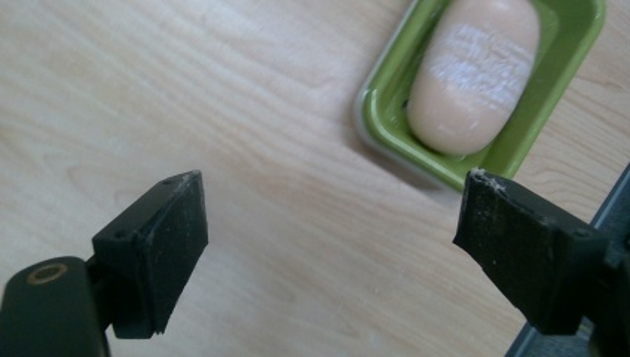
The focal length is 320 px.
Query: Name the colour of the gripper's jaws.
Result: The gripper's jaws are black.
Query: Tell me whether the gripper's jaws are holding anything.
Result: No, they're empty.
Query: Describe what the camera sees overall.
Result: A green dish with a pale, rounded bar that looks like soap sits on a light wood-grain surface. Two black gripper jaws reach in from the lower left and lower right, with nothing between them. A dark area shows past the edge of the surface on the right.
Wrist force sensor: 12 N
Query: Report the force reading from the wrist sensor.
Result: The wrist force sensor reads 12 N.
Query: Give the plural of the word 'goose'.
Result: Geese
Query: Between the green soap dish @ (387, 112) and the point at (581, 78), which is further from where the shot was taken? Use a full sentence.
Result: When the point at (581, 78) and the green soap dish @ (387, 112) are compared by camera distance, the farther is the point at (581, 78).
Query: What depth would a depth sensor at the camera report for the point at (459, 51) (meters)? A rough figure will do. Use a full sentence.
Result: The distance between the lens and the point at (459, 51) is 0.16m.
